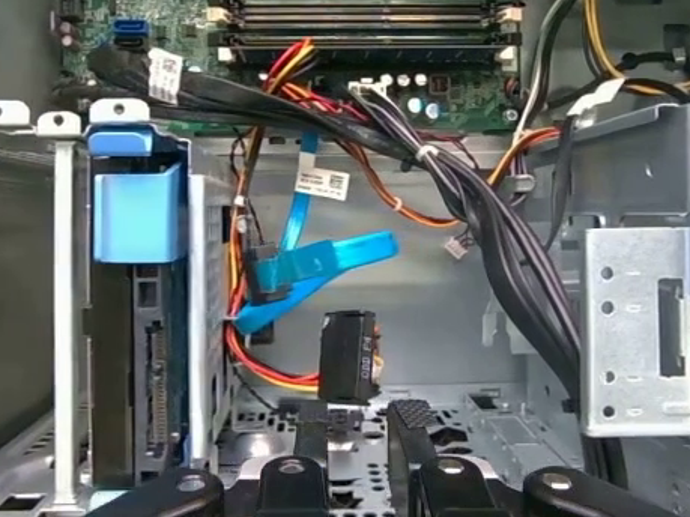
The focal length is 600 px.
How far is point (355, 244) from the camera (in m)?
0.214
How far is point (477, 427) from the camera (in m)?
0.290
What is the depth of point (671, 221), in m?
0.186
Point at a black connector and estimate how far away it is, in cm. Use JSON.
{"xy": [348, 338], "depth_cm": 19.5}
